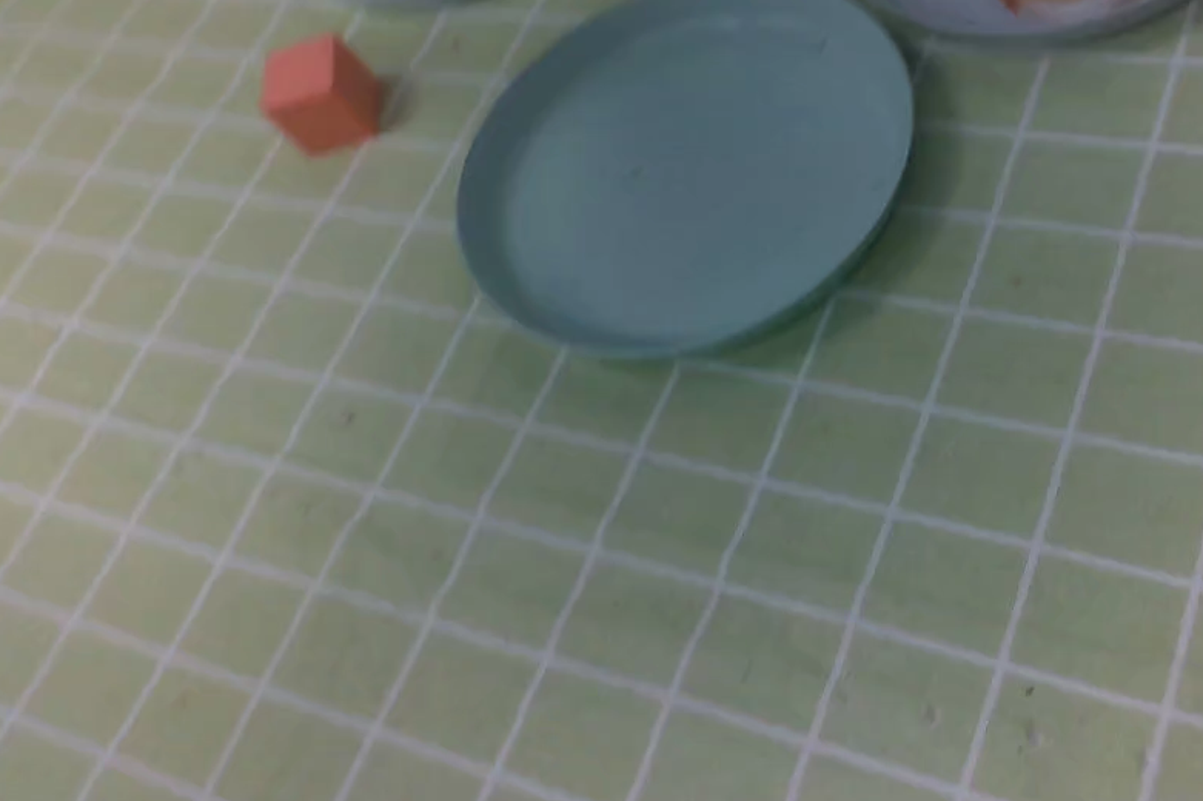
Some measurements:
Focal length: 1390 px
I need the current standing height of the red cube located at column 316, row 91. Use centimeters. Its top is 3.6cm up.
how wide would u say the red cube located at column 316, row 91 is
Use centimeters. My estimate is 5.5cm.
